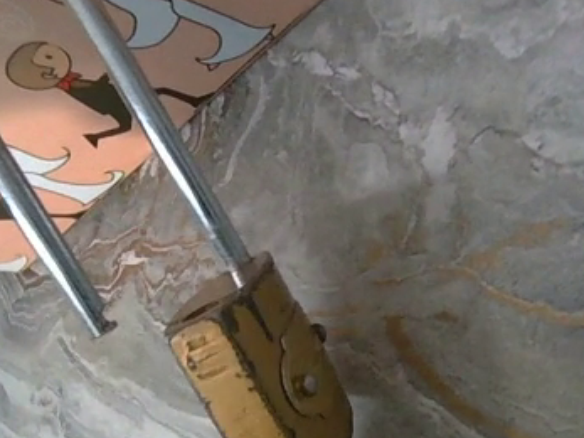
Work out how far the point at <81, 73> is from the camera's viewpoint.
Its depth is about 12.2 centimeters.
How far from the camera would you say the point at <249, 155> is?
I'd estimate 12.9 centimeters.
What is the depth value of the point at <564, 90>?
Maybe 8.3 centimeters.
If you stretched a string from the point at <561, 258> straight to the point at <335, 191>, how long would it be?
Close to 4.1 centimeters.
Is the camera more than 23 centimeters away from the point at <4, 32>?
No
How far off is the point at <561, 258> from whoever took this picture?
The depth is 8.0 centimeters.
